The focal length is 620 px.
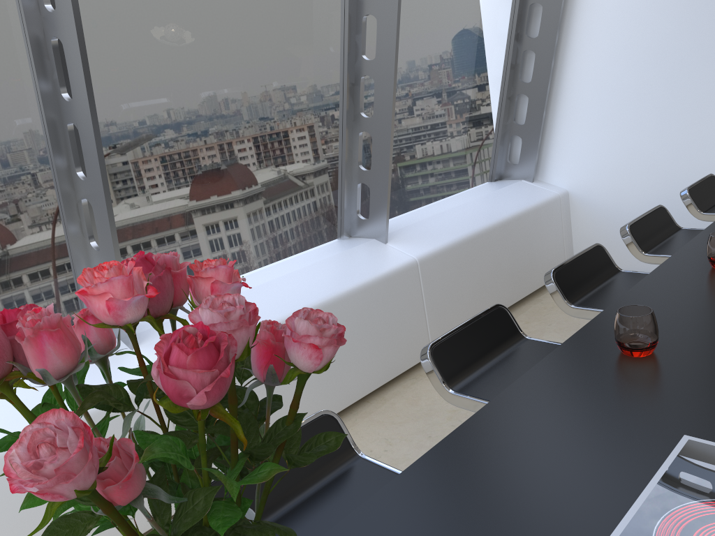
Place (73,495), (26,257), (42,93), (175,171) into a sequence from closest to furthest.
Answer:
(73,495)
(42,93)
(26,257)
(175,171)

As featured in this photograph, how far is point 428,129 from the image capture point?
3943 mm

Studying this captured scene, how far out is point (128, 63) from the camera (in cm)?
245

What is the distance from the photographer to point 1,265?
93.5 inches

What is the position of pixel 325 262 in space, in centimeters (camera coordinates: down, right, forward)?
(-3, -17, 331)

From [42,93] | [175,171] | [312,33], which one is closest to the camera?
[42,93]

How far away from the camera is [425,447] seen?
276cm

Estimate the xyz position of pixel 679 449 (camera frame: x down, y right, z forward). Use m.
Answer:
(0.32, 0.57, 1.09)

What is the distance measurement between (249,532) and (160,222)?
2.44 m

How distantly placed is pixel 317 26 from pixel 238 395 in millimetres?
2749

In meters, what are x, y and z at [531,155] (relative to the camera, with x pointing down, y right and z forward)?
(-0.81, 1.25, 4.46)

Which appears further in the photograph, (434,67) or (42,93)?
(434,67)

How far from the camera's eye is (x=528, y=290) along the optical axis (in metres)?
4.19

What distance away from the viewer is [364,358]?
3.18 m

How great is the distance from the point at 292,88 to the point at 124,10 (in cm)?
91

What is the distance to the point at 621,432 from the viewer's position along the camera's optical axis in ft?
3.86

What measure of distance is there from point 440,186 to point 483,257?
70 cm

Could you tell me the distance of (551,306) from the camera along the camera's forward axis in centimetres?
407

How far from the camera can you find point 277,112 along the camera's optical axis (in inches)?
120

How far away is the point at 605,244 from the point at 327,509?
11.9 feet

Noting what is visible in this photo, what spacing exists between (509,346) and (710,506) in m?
0.93

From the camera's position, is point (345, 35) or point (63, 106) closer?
point (63, 106)

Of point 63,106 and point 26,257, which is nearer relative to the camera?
point 63,106
